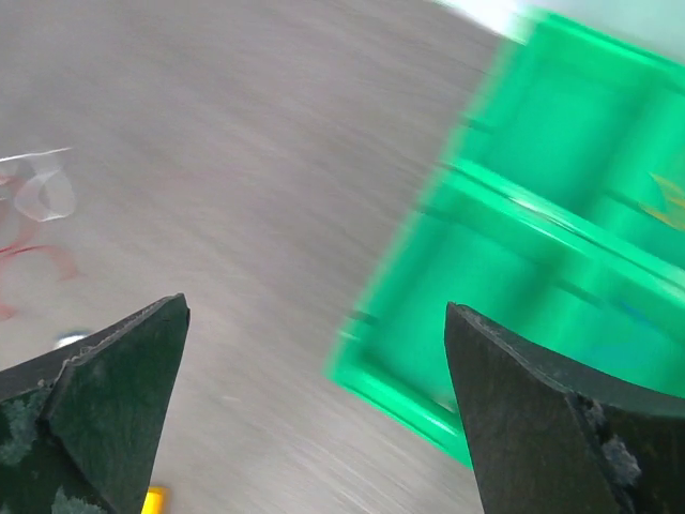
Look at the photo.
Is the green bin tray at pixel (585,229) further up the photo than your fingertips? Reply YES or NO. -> YES
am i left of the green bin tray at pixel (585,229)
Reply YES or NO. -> YES
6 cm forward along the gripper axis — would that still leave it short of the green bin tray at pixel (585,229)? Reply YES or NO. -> YES
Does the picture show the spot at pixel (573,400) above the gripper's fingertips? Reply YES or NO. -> NO
